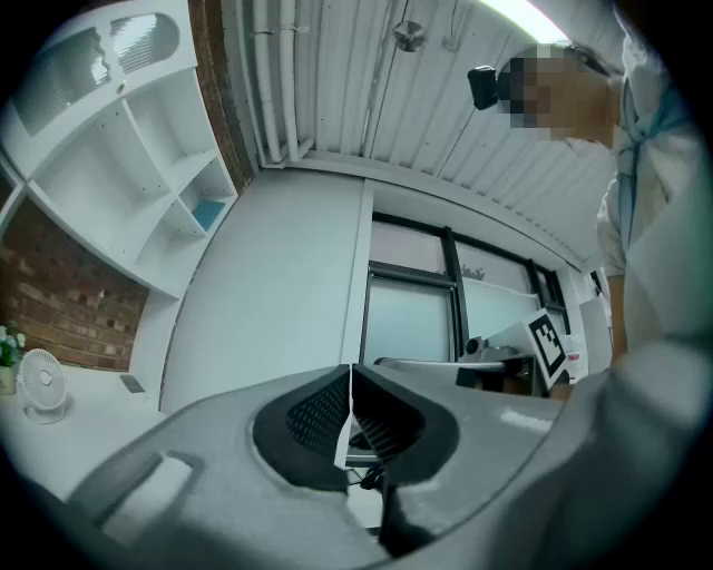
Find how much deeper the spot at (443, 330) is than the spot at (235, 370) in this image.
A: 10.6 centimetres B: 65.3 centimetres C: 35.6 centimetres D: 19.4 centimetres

B

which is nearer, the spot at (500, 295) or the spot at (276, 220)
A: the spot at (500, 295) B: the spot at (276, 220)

B

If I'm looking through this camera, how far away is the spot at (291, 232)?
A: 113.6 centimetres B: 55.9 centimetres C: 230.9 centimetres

A

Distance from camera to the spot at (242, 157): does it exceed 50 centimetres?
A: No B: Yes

B

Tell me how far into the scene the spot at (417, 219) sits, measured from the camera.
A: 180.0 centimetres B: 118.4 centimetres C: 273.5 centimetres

A

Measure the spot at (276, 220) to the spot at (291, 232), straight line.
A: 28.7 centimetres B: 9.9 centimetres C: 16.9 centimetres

C

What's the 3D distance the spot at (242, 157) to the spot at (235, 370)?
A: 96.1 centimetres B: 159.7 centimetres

B

